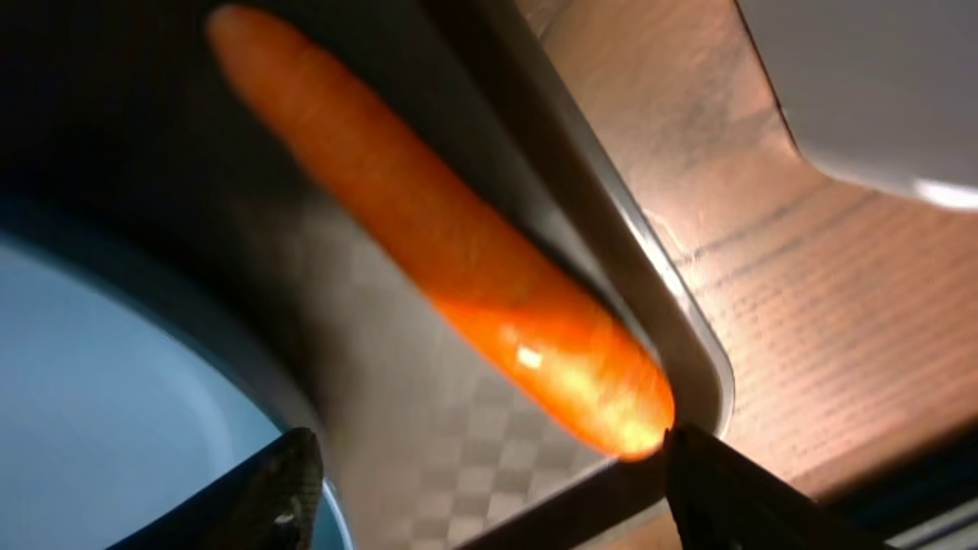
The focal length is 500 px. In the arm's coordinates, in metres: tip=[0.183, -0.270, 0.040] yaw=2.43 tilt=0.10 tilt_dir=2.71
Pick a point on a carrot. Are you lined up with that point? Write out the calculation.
Carrot: pixel (527, 318)
Where the gripper would land: (474, 328)
Error right in the picture: about 0.011 m
Error up in the picture: about 0.018 m
Picture right, in the arm's axes = (cos(yaw), sin(yaw)) = (cos(2.43), sin(2.43)) = (-0.757, 0.653)
Picture up, in the arm's axes = (-sin(yaw), cos(yaw)) = (-0.653, -0.757)
Move = error right * picture right + error up * picture up = 0.011 * (-0.757, 0.653) + 0.018 * (-0.653, -0.757) = (-0.020, -0.006) m
New position = tip + move = (0.183, -0.270) + (-0.020, -0.006) = (0.163, -0.276) m
Length of the move = sqrt((-0.020)^2 + (-0.006)^2) = 0.021 m
Lined up (within 0.02 m)? 0.021 >= 0.02, so no
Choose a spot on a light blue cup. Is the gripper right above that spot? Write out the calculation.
Light blue cup: pixel (133, 417)
Where the gripper would land: (474, 328)
Error right in the picture: about -0.097 m
Error up in the picture: about -0.027 m
Picture right, in the arm's axes = (cos(yaw), sin(yaw)) = (cos(2.43), sin(2.43)) = (-0.757, 0.653)
Picture up, in the arm's axes = (-sin(yaw), cos(yaw)) = (-0.653, -0.757)
Move = error right * picture right + error up * picture up = -0.097 * (-0.757, 0.653) + (-0.027) * (-0.653, -0.757) = (0.091, -0.043) m
New position = tip + move = (0.183, -0.270) + (0.091, -0.043) = (0.274, -0.313) m
Length of the move = sqrt(0.091^2 + (-0.043)^2) = 0.101 m
Lined up (within 0.02 m)? 0.101 >= 0.02, so no
